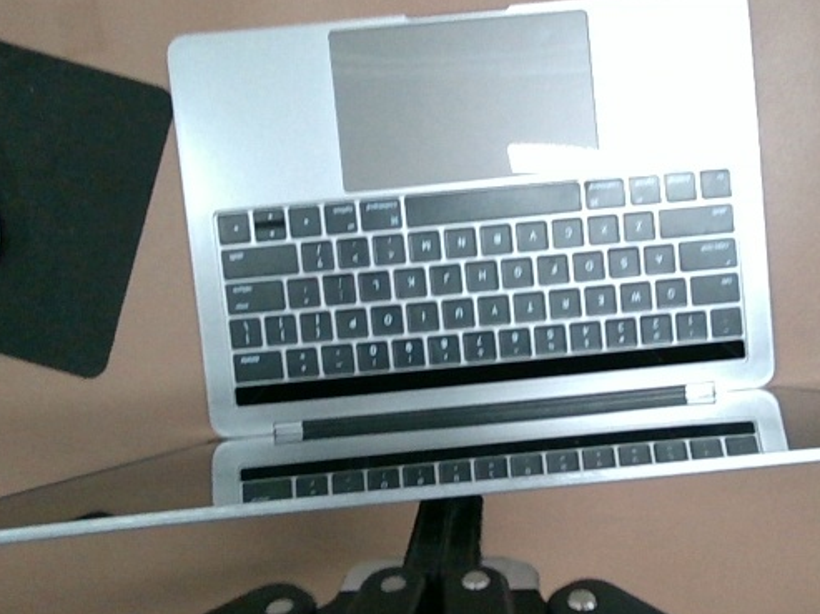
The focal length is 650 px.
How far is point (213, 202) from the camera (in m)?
0.336
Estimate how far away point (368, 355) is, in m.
0.340
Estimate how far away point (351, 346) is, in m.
0.340
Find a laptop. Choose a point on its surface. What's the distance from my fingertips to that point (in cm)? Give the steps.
Where the fingertips would meet: at (452, 533), depth ≈ 16.4 cm
Laptop: at (478, 228), depth ≈ 33.9 cm
Ahead = object depth − fingertip depth = 33.9 − 16.4 = 17.5 cm
Right of the fingertips ≈ 0.3 cm
Down from the fingertips ≈ -9.4 cm
Distance = √(ahead² + right² + down²) = √(17.5² + 0.3² + (-9.4)²) = 19.9 cm
